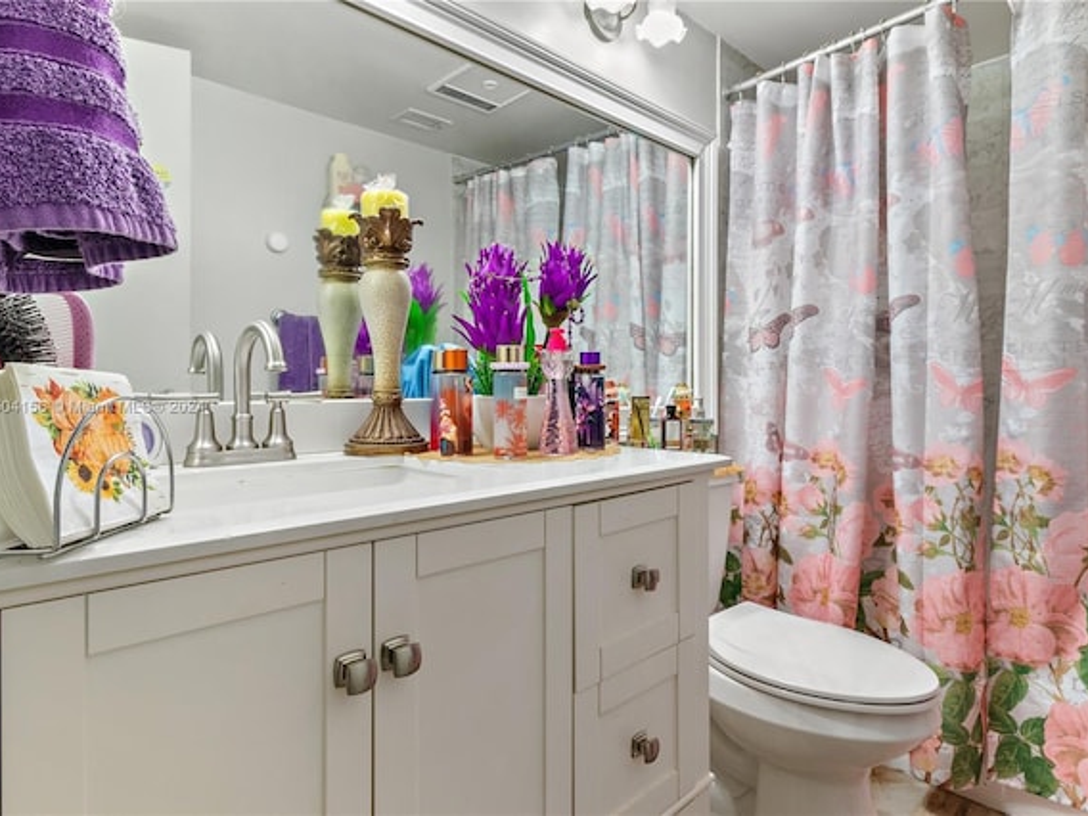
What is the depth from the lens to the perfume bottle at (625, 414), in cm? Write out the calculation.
Edges: (624, 385), (625, 444)
True span across the view ~ 16.2 cm
Apparent span = sqrt((625 - 624)**2 + (444 - 385)**2) = 59 px
Focal length ~ 630 px
Depth = focal length * true span / apparent span = 630 * 16.2 / 59 = 173.0 cm
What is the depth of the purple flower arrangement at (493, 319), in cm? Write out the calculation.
Edges: (488, 244), (492, 393)
True span across the view ~ 29.6 cm
Apparent span = sqrt((492 - 488)**2 + (393 - 244)**2) = 149 px
Depth = focal length * true span / apparent span = 630 * 29.6 / 149 = 125.2 cm
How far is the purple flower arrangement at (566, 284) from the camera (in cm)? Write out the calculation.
Edges: (558, 240), (558, 326)
True span across the view ~ 17.5 cm
Apparent span = 326 - 240 = 86 px
Depth = focal length * true span / apparent span = 630 * 17.5 / 86 = 128.2 cm
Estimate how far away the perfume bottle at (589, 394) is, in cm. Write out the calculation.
Edges: (588, 351), (589, 449)
True span across the view ~ 20.2 cm
Apparent span = sqrt((589 - 588)**2 + (449 - 351)**2) = 98 px
Depth = focal length * true span / apparent span = 630 * 20.2 / 98 = 129.9 cm
